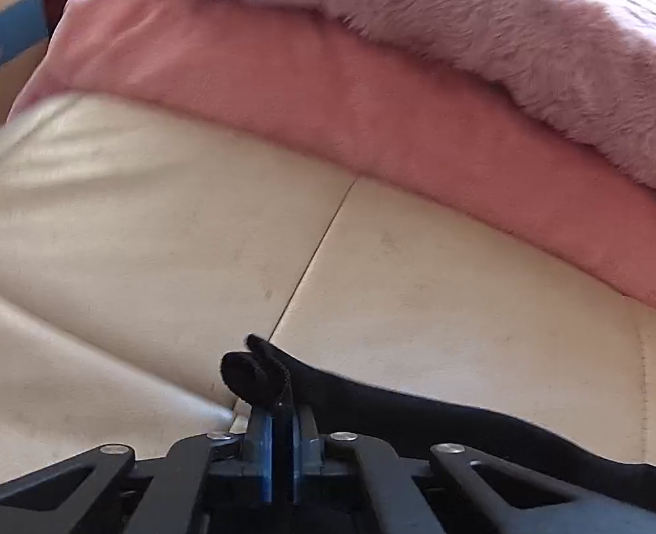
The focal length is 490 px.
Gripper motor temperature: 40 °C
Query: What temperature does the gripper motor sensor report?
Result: 40 °C
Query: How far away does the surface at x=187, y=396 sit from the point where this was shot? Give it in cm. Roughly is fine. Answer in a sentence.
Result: That's 20 centimeters.
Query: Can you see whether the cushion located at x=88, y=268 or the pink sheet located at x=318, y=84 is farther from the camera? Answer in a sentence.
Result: That would be the pink sheet.
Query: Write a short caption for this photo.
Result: Gripper holding a black strap
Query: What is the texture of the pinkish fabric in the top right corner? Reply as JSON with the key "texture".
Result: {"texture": "fluffy"}
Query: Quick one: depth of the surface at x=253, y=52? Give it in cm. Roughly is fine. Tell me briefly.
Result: Around 33 centimeters.
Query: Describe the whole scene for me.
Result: A dark gripper at the bottom of the view is pinching a strip of black material that is curled over at one end. Behind it is a cream, leather-like surface with seams. Pink fabrics, one smoother and one fluffy, lie across the top.
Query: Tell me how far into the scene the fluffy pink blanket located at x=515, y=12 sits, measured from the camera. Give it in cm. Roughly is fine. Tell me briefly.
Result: 27 centimeters.
